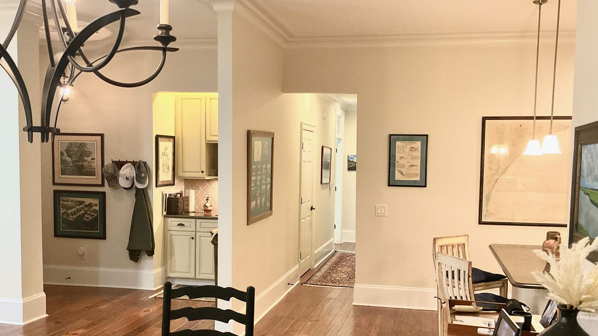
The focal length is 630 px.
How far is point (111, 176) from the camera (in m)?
7.487
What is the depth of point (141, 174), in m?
7.417
